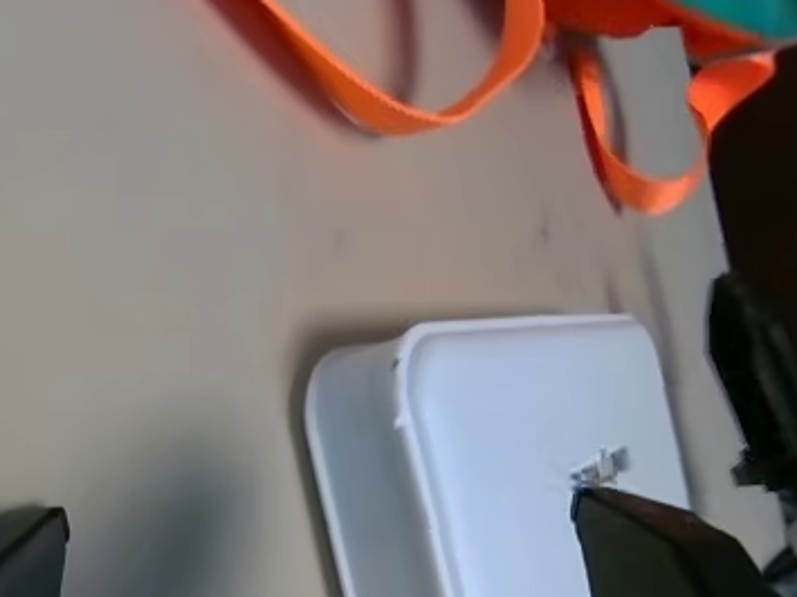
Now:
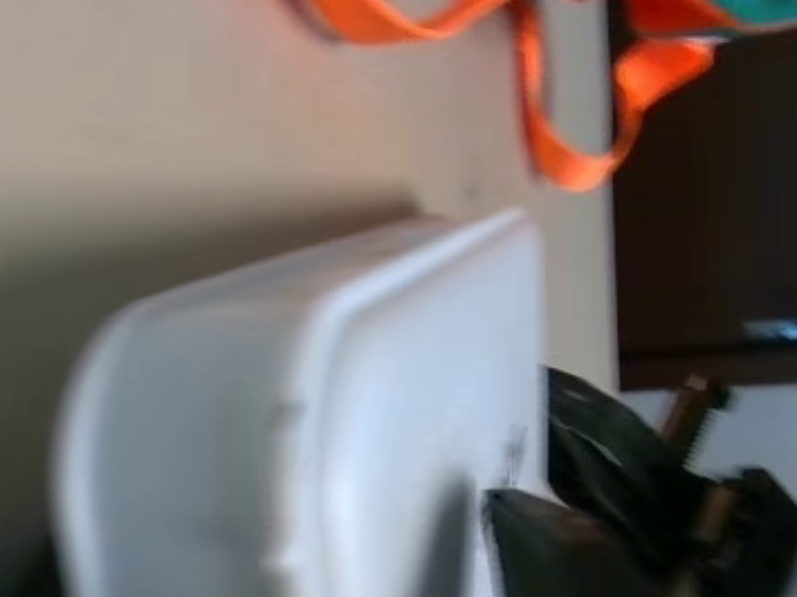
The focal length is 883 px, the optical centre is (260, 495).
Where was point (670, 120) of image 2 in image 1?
[786, 120]
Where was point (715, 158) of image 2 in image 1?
out of view
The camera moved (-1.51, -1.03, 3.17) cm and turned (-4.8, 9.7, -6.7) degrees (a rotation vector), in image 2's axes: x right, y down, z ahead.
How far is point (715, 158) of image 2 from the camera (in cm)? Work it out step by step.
Match in image 1: out of view, so can't triangulate
Depth by eye ≈ 197.2 cm
